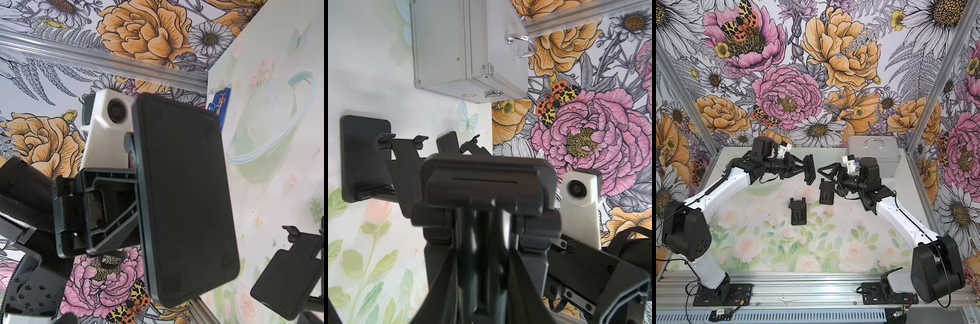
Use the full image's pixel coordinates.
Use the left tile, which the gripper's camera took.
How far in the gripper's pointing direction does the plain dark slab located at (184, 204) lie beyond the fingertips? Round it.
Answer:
2 in
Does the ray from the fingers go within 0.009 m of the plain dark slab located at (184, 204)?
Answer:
no
